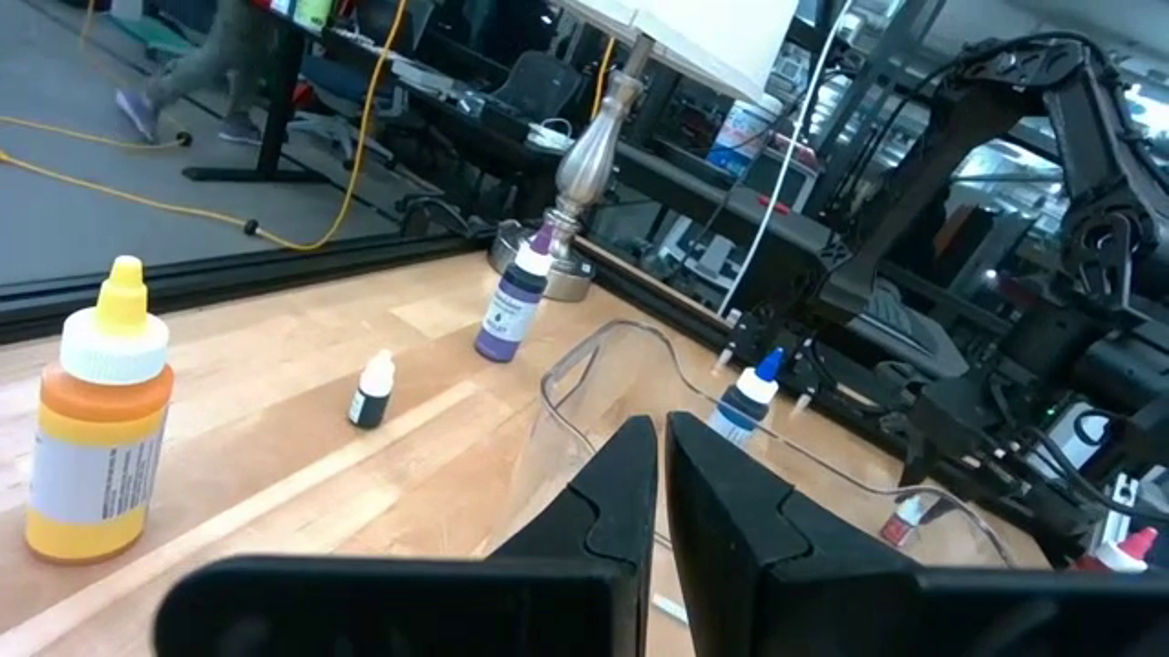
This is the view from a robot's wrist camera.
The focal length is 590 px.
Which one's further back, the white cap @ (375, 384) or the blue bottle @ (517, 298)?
the blue bottle

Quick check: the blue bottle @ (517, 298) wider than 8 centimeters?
nope

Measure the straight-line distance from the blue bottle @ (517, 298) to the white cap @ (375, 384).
roughly 15.5 centimeters

